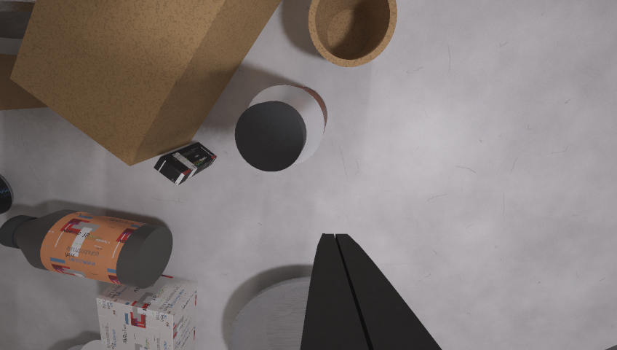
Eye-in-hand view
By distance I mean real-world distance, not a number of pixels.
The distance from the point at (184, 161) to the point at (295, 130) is 12.3 centimetres.
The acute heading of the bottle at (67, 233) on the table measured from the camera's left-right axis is 8°.
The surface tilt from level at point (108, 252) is 34°.
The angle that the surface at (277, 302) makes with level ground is 18°.
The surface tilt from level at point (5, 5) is 55°.
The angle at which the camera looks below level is 71°.
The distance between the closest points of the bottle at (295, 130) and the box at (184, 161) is 6.2 centimetres.
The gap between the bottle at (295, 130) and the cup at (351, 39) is 2.1 centimetres.
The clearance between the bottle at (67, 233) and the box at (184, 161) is 7.2 centimetres.
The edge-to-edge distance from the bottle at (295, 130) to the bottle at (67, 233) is 14.2 centimetres.
